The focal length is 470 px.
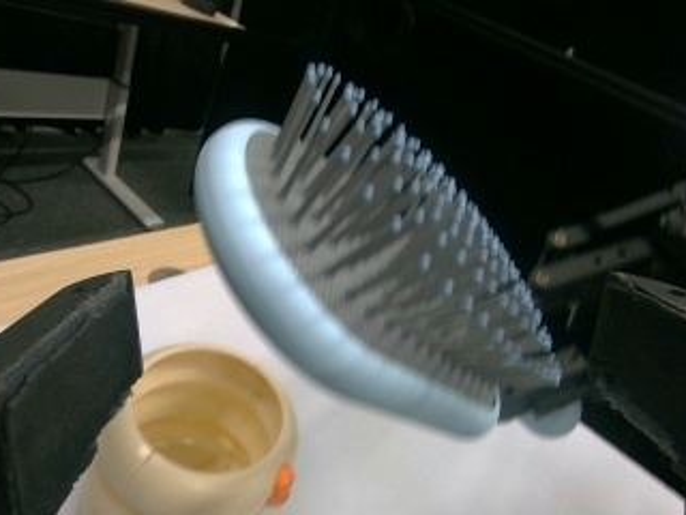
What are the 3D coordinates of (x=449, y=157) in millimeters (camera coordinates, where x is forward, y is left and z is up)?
(1364, -306, 289)

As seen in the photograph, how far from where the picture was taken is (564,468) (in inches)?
18.09

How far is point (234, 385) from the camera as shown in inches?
10.69

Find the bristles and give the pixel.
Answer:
(406, 247)

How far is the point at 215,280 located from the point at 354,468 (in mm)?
232

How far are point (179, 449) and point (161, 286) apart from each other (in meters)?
0.20

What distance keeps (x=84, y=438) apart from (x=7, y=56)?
1.86 meters

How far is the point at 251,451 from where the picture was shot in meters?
0.27

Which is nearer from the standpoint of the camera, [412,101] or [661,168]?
[661,168]

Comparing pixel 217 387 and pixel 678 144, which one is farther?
pixel 678 144

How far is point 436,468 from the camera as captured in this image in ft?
1.30

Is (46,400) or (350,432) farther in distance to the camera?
(350,432)

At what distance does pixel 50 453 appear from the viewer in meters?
0.06

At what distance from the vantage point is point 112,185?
1703 mm

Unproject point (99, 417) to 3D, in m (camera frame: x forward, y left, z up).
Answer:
(0.074, 0.040, -0.026)

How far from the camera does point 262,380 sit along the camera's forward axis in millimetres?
266

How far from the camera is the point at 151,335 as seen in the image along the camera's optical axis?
1.266ft

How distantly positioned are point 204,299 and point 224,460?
0.672ft
